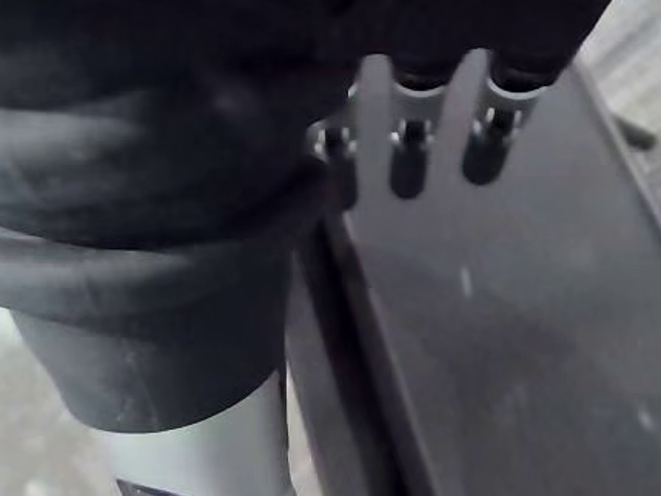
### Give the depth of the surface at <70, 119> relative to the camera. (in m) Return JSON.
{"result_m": 0.050}

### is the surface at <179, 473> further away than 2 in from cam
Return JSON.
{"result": true}

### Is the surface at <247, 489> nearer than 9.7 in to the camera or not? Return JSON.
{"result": true}

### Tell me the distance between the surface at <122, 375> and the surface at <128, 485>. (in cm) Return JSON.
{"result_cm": 3.4}

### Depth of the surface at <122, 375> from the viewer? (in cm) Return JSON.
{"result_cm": 7.4}

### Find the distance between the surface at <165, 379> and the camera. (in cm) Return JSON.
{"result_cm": 7.6}

